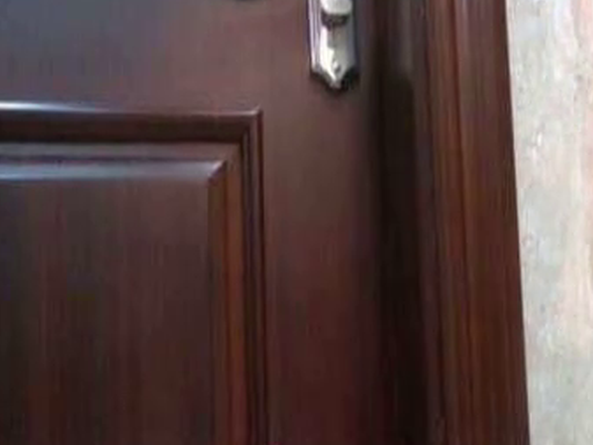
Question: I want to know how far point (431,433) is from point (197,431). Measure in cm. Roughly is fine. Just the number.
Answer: 20

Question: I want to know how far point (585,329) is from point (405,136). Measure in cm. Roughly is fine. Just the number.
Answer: 19

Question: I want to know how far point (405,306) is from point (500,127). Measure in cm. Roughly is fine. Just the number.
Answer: 13

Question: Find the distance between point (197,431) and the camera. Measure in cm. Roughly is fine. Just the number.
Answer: 50

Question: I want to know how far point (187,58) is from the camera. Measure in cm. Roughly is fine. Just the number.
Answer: 53

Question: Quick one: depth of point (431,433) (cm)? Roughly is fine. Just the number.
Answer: 42

